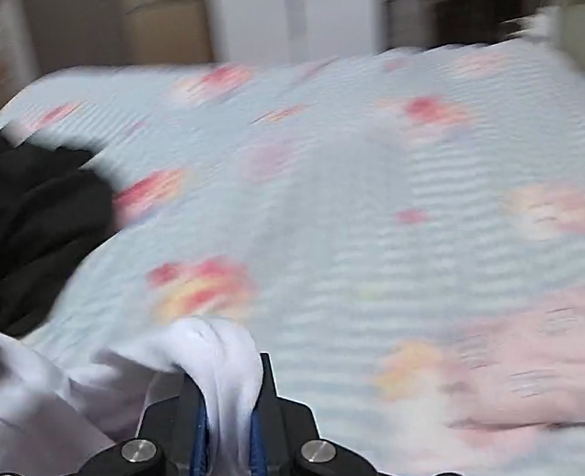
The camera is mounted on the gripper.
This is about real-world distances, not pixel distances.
**Question:** how far the spot at pixel (424, 434) from the spot at pixel (444, 3)
Reply in plain English.
**Answer:** Straight-line distance, the spot at pixel (424, 434) to the spot at pixel (444, 3): 2026 millimeters.

**Question:** Need depth of the spot at pixel (241, 78) from the camera. Answer in a sentence.
**Answer:** The image puts the spot at pixel (241, 78) at a depth of 1193 millimeters.

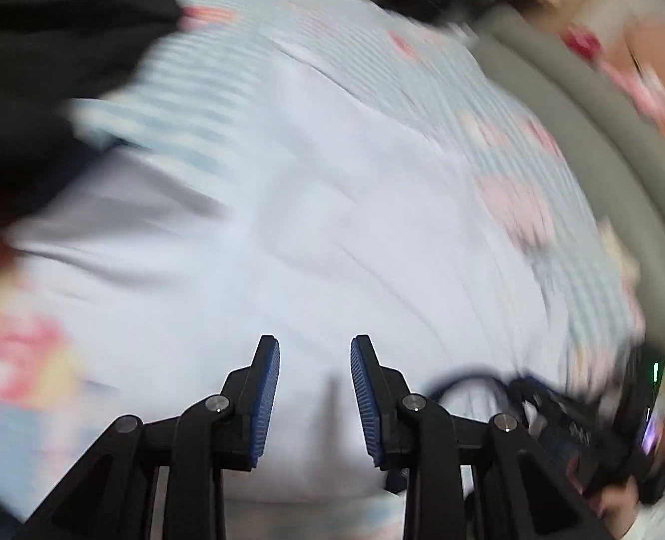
**Question:** how far the spot at pixel (286, 64) from the spot at pixel (245, 409)
Reply in plain English.
**Answer:** Straight-line distance, the spot at pixel (286, 64) to the spot at pixel (245, 409): 392 millimeters.

**Question:** Need depth of the spot at pixel (286, 64) from the camera. Answer in a sentence.
**Answer:** The image puts the spot at pixel (286, 64) at a depth of 325 millimeters.

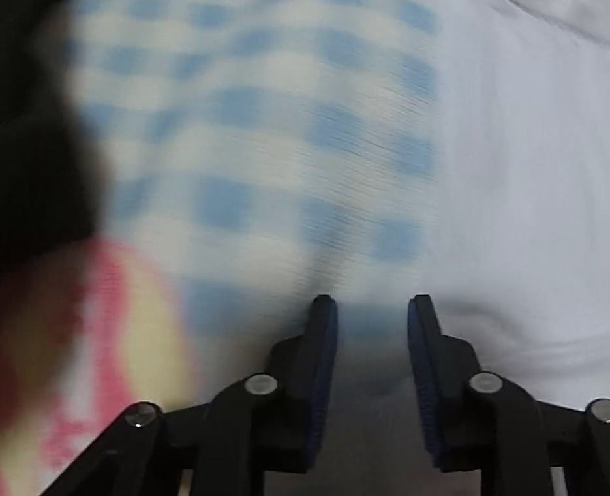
**Question:** how far the spot at pixel (595, 277) from the spot at pixel (152, 291)
Reply in plain English.
**Answer:** Straight-line distance, the spot at pixel (595, 277) to the spot at pixel (152, 291): 143 millimeters.

**Question:** Need depth of the spot at pixel (398, 2) from the camera. Answer in a sentence.
**Answer:** The image puts the spot at pixel (398, 2) at a depth of 130 millimeters.

